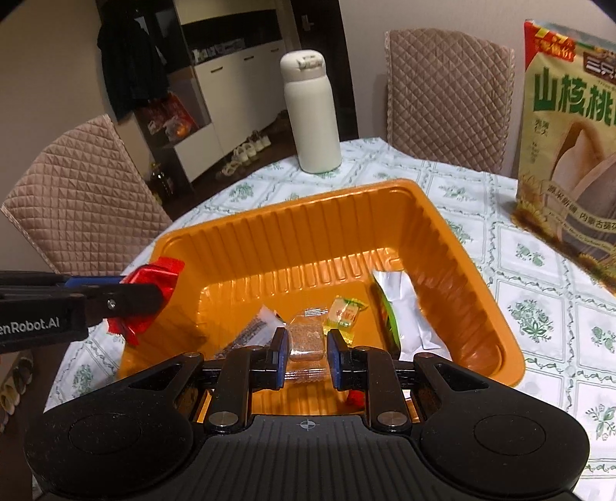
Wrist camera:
Estimate the distance between the camera and the point at (368,130).

Approximately 1197 millimeters.

Estimate the distance between the camera and the point at (321,86).

Approximately 331 millimeters.

Estimate the distance between the camera and the point at (273,278).

Approximately 294 millimeters.

Estimate the distance between the camera and the point at (264,26).

Approximately 1984 millimeters.

Estimate the distance between the camera and the point at (219,95).

Approximately 1849 millimeters.

